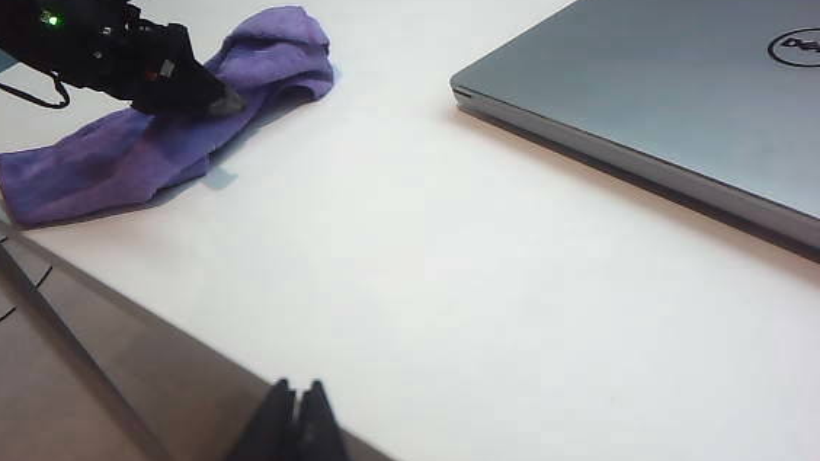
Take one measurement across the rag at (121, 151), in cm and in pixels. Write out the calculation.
True span: about 26.9 cm
Endpoints: (7, 212), (329, 41)
Span in pixels = sqrt((329 - 7)^2 + (212 - 41)^2) = 365 px
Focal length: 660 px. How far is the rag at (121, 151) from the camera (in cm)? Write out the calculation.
Distance = focal length * true span / span in pixels = 660 * 26.9 / 365 = 48.6 cm
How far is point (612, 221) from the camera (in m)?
0.30
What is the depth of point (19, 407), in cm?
139.1
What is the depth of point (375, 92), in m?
0.49
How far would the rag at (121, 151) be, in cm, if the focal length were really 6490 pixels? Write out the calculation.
Distance = focal length * true span / span in pixels = 6490 * 26.9 / 365 = 478.3 cm
